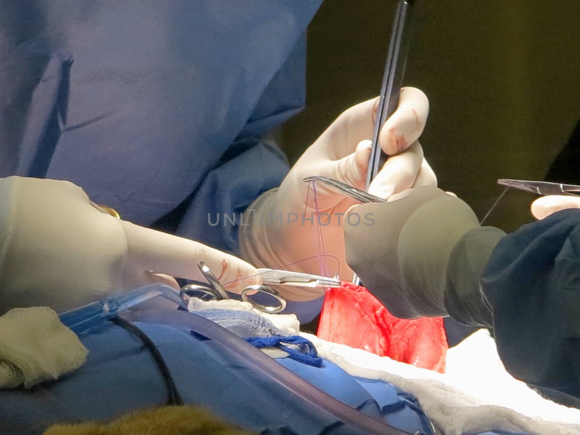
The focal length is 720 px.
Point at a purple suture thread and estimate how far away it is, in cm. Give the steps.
Location: (319, 233)
Endpoints: (313, 181), (323, 275)
Span in pixels = √((323 - 313)² + (275 - 181)²) = 95 px
Actual span ≈ 6.8 cm
Depth = focal length · actual span / span in pixels = 720 · 6.8 / 95 = 51.5 cm
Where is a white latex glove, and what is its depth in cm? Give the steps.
Location: (343, 168)
Endpoints: (261, 263), (426, 98)
Span in pixels = √((426 - 261)² + (263 - 98)²) = 233 px
Actual span ≈ 16.6 cm
Depth = focal length · actual span / span in pixels = 720 · 16.6 / 233 = 51.3 cm
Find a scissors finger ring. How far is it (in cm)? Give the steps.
Location: (267, 292)
Endpoints: (242, 290), (285, 306)
Span in pixels = √((285 - 242)² + (306 - 290)²) = 46 px
Actual span ≈ 3.1 cm
Depth = focal length · actual span / span in pixels = 720 · 3.1 / 46 = 48.5 cm
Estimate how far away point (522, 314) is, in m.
0.29
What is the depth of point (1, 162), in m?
0.45
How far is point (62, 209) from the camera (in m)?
0.38
